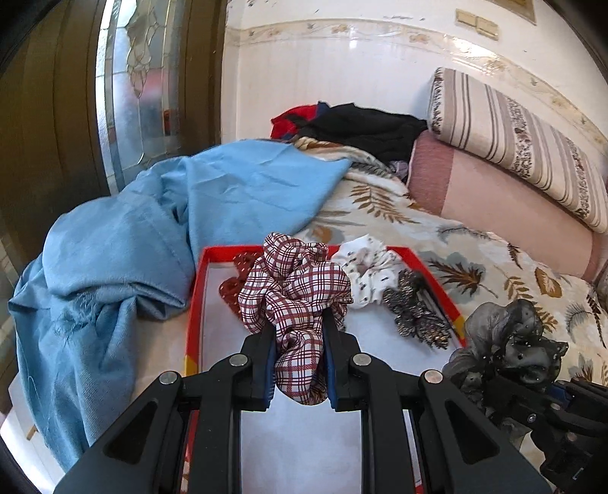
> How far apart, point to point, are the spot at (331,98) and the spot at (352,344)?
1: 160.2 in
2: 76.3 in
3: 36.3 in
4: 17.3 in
3: 36.3 in
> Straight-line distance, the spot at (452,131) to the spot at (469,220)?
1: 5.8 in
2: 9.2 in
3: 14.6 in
2: 9.2 in
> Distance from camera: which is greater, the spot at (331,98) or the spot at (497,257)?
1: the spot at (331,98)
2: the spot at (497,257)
1: the spot at (331,98)
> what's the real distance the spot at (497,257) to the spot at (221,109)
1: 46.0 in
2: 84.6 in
1: 46.0 in
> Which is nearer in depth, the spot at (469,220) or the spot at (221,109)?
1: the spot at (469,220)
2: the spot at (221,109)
1: the spot at (469,220)
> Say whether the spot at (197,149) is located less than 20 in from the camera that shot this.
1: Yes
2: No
2: No
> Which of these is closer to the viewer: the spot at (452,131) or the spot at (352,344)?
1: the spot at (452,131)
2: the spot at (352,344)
2: the spot at (352,344)
